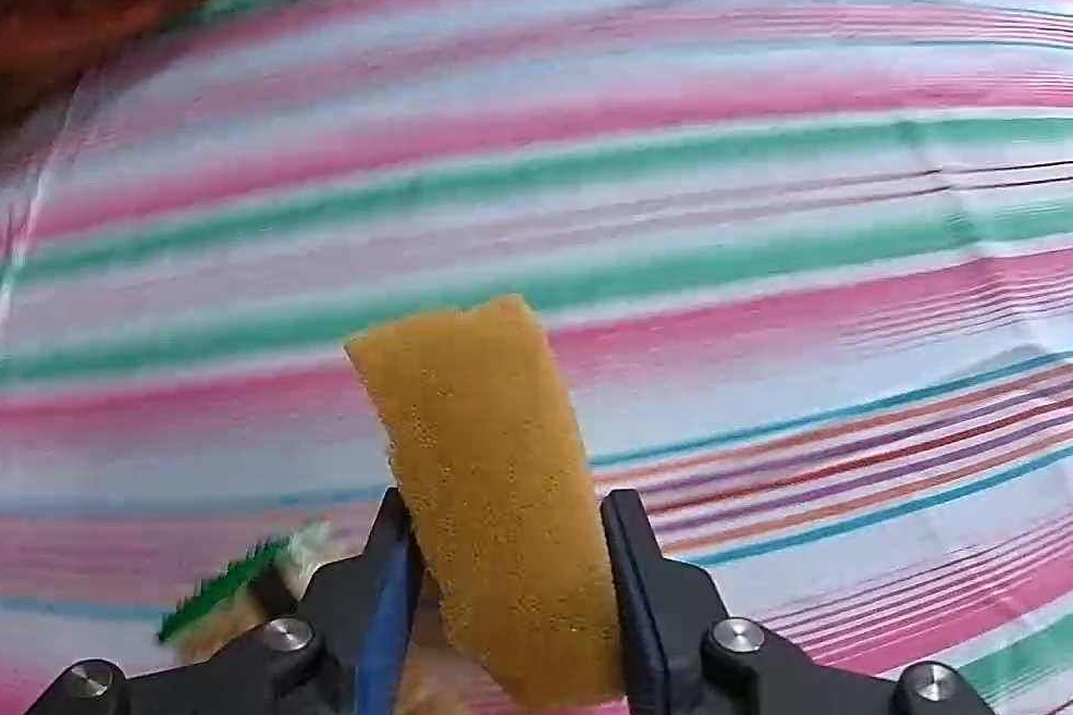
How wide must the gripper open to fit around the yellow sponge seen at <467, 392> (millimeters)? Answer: 29 millimeters or so.
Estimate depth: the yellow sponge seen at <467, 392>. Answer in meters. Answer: 0.109 meters.
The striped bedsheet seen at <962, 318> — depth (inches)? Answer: Depth: 6.9 inches.
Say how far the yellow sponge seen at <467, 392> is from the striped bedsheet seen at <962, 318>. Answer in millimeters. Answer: That's roughly 162 millimeters.
